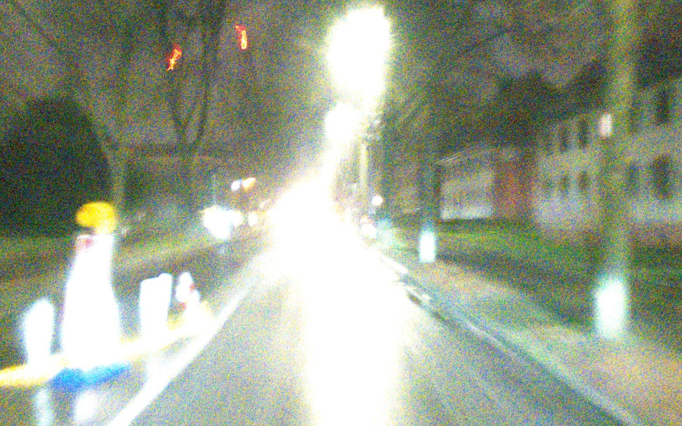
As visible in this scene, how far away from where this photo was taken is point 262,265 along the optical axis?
19107 mm

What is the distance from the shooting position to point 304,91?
1655 inches

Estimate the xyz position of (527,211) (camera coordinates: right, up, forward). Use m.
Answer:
(13.61, 0.07, 51.25)

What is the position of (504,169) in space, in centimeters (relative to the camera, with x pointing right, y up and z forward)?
(1317, 337, 5678)

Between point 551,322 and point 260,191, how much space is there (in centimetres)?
6235

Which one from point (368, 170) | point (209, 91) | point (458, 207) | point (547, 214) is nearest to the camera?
point (209, 91)

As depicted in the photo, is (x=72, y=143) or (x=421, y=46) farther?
(x=72, y=143)

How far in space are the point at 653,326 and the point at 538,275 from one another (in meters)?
6.47

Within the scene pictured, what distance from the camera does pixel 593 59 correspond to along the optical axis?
7.54m

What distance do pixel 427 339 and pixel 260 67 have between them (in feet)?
96.4

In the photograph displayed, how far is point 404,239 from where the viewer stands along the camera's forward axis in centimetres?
2837

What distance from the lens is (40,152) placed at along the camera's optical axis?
31751 mm

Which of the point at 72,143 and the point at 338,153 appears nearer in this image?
the point at 72,143

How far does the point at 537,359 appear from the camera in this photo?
719 centimetres

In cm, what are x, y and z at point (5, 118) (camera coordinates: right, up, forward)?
(-1686, 453, 3517)

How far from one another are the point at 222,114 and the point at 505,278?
21097mm

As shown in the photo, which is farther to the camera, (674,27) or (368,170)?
(368,170)

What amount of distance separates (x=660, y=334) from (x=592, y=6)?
3427mm

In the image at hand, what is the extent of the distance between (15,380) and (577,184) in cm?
3905

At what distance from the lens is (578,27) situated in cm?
801

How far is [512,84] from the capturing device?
2784 centimetres

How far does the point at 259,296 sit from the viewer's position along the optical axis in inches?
470

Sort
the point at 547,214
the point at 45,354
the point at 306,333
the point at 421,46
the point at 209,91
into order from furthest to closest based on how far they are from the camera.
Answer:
1. the point at 547,214
2. the point at 209,91
3. the point at 421,46
4. the point at 306,333
5. the point at 45,354
